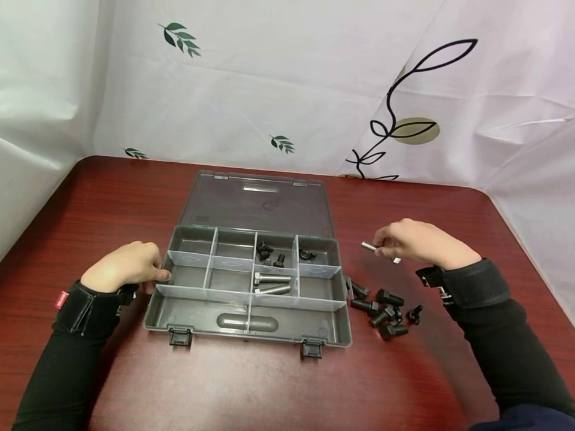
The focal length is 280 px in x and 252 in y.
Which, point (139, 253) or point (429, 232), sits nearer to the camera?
point (139, 253)

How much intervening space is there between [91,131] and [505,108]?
0.804 m

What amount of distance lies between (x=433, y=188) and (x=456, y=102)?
10.47 inches

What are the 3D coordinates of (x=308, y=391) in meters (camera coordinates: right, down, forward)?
(0.028, 0.274, 0.395)

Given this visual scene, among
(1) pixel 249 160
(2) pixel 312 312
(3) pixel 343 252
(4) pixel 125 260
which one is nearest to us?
(4) pixel 125 260

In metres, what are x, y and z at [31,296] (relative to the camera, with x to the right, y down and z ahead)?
(-0.408, 0.145, 0.395)

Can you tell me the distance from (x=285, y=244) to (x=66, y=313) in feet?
1.192

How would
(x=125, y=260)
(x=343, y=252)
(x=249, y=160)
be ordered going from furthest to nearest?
1. (x=249, y=160)
2. (x=343, y=252)
3. (x=125, y=260)

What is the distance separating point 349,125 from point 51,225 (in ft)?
2.031

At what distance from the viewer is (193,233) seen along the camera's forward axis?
498 mm

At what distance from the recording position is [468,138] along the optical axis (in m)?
0.599

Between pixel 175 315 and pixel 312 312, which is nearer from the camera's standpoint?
pixel 175 315

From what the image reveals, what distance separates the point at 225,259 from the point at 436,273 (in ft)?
1.024

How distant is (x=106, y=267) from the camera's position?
0.323 m

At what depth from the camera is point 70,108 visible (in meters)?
0.418

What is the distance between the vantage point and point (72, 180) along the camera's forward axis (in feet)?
1.864

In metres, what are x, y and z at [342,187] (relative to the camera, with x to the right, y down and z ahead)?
(0.131, -0.075, 0.694)

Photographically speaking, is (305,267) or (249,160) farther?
(249,160)

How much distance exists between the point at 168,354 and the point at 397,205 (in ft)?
1.903

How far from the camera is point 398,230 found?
0.421 metres

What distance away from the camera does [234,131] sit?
1.877 feet

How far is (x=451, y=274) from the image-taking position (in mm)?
362

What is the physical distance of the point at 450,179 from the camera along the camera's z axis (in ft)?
2.248
